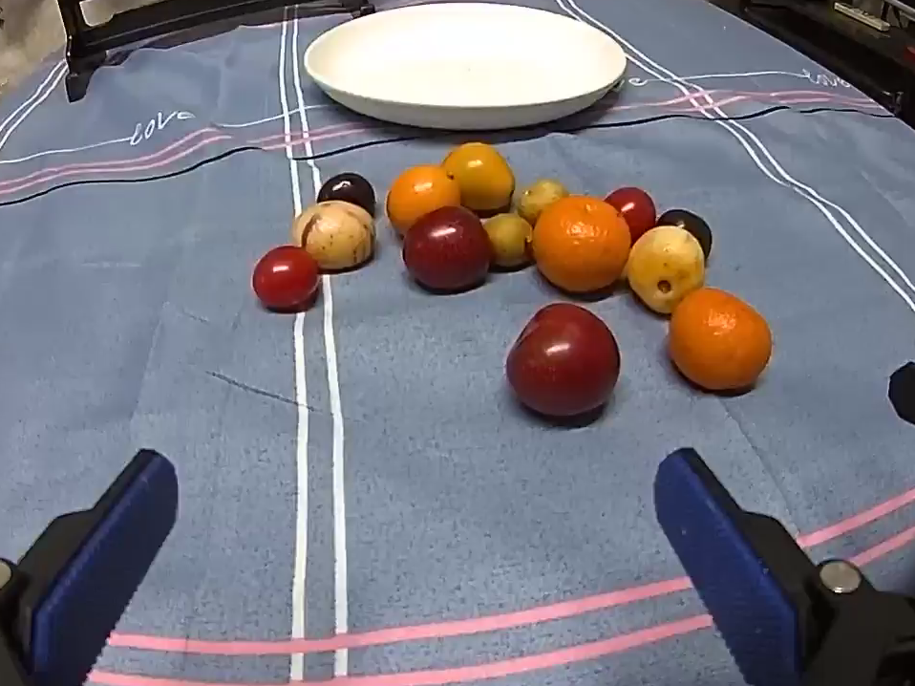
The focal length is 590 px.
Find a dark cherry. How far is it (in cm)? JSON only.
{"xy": [284, 279], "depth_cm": 26.2}
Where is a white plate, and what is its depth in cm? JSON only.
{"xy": [443, 63], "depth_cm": 48.2}
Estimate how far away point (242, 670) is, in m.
0.137
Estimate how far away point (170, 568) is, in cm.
16.7
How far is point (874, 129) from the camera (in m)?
0.371
